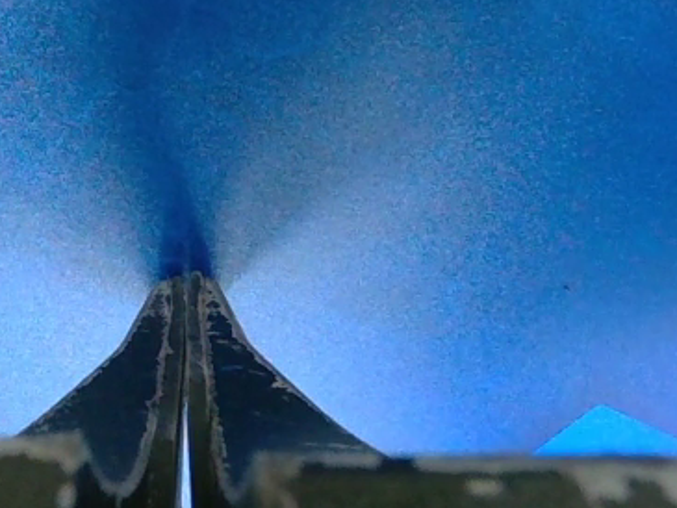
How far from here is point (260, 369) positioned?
0.10 m

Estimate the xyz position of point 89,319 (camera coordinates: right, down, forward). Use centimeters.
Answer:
(-4.7, 1.3, 14.8)

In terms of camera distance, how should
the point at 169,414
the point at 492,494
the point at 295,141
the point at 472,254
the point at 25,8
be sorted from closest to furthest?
the point at 492,494 → the point at 169,414 → the point at 25,8 → the point at 295,141 → the point at 472,254

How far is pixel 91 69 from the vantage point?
0.12m

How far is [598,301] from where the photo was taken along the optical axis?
17.3 cm

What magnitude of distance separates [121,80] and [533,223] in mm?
80

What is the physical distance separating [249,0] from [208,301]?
0.05 m

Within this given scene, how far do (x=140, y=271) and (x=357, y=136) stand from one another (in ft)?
0.15

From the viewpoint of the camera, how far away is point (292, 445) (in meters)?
0.08

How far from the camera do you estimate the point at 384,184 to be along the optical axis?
5.59 inches

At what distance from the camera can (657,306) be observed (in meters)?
0.18

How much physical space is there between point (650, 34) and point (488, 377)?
0.08m

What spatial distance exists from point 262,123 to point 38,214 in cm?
4.1

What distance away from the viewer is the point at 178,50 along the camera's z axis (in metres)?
0.12

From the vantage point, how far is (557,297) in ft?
0.56

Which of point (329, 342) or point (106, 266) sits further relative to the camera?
point (329, 342)

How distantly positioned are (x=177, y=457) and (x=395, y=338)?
0.09 m

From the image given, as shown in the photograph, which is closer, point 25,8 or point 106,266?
point 25,8

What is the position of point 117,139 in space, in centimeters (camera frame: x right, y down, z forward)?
(-3.5, -1.8, 12.5)

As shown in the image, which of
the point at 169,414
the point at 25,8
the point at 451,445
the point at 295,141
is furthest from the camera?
the point at 451,445

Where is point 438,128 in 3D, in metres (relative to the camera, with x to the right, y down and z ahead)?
(0.016, -0.021, 0.137)

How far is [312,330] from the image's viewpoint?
6.38 inches

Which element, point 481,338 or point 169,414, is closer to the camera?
point 169,414
